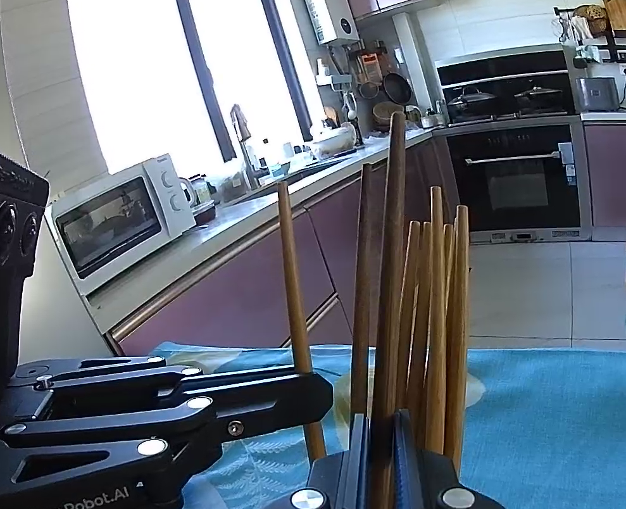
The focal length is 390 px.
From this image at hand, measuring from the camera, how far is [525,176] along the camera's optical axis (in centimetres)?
199.4

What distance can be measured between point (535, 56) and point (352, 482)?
2.709 meters

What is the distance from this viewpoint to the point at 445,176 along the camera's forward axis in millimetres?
2263

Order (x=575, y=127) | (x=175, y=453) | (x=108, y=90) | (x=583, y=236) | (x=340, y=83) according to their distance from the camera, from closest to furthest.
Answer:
(x=175, y=453)
(x=108, y=90)
(x=575, y=127)
(x=583, y=236)
(x=340, y=83)

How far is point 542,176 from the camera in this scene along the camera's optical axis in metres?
1.928

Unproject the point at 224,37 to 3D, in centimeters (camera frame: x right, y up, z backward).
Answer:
(-52.1, 120.6, -187.3)

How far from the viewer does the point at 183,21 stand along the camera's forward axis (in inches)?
63.80

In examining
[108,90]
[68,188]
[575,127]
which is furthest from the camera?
[575,127]

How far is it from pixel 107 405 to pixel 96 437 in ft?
0.167

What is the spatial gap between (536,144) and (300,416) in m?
2.244

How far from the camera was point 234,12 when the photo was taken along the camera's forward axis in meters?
1.934

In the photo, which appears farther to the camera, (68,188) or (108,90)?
(108,90)

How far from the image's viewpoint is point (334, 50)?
7.774 ft

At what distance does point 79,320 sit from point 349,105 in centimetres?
217.3

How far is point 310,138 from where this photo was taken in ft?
7.804

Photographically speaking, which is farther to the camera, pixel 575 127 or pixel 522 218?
pixel 522 218

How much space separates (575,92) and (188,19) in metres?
2.180

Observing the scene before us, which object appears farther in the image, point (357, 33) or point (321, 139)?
point (357, 33)

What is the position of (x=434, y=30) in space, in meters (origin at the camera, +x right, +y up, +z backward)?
(0.775, 1.667, -2.386)

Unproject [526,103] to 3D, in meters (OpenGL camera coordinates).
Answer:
(1.194, 0.958, -1.936)

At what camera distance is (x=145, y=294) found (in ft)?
2.475

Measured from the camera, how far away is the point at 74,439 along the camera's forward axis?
82mm

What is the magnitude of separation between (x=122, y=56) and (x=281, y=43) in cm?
111.9
